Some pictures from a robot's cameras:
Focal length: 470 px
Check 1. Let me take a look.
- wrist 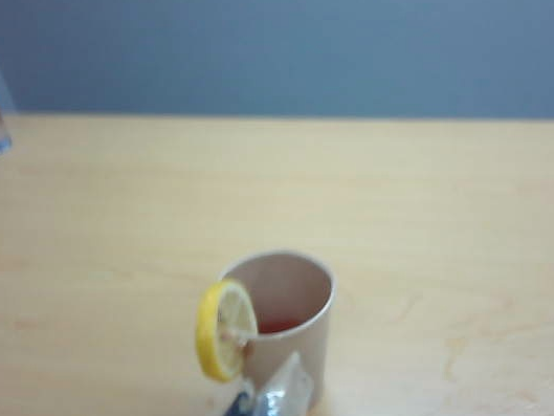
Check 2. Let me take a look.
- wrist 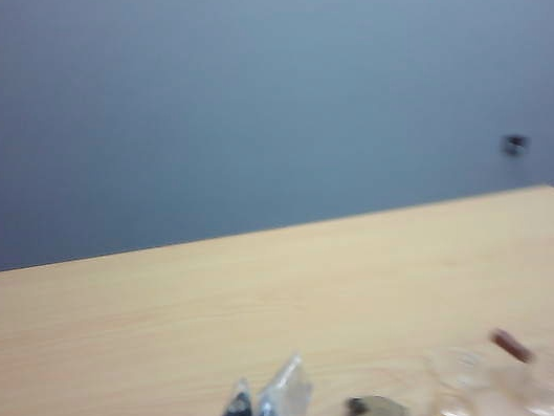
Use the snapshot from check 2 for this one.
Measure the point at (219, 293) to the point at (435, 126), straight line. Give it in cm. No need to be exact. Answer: 161 cm
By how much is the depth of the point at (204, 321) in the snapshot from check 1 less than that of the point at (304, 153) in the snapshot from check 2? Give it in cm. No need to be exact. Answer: 171 cm
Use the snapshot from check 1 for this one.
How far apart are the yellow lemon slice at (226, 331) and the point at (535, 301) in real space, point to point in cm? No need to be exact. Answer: 27 cm
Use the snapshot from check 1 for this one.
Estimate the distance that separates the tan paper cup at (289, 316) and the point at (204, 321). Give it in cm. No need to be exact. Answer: 11 cm
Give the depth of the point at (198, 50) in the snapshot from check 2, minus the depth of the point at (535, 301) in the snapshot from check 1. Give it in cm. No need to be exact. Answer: 130 cm
